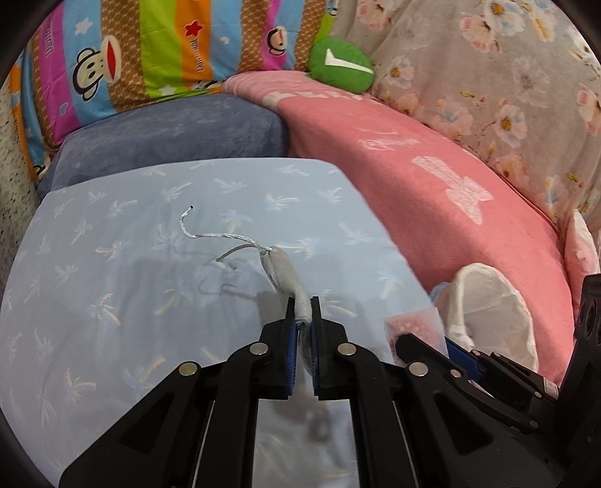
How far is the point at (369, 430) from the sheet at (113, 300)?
Somewhere around 0.263 m.
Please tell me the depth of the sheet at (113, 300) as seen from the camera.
I'd say 0.180 m.
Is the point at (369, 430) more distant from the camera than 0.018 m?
Yes
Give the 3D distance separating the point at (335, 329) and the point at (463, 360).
They're about 0.099 m apart.
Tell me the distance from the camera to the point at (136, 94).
It's about 0.503 m away.
